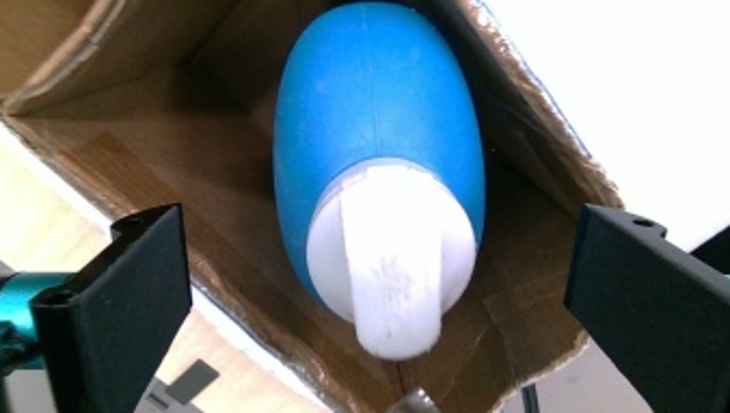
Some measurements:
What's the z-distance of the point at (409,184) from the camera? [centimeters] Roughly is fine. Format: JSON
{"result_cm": 8}
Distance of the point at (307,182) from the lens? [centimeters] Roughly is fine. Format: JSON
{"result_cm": 11}
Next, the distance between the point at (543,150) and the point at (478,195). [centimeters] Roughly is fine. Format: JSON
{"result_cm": 3}
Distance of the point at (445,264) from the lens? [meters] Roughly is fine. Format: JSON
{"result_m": 0.09}
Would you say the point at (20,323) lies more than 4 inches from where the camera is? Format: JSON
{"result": false}
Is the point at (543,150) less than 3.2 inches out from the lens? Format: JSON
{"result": false}
